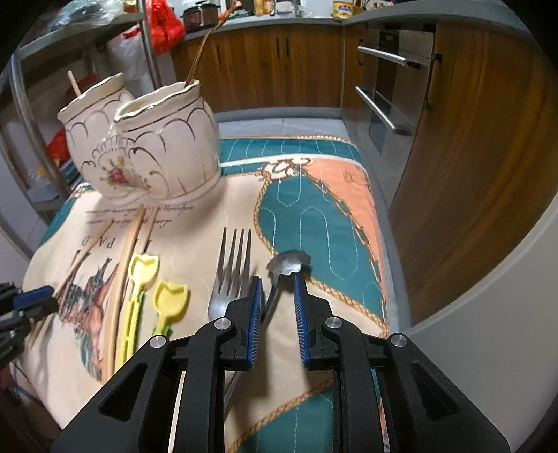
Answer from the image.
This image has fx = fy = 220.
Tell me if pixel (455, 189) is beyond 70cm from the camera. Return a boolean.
false

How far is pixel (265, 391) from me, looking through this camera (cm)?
8.9cm

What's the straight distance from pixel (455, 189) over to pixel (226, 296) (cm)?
43.0cm

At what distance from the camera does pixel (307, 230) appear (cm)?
15.5cm

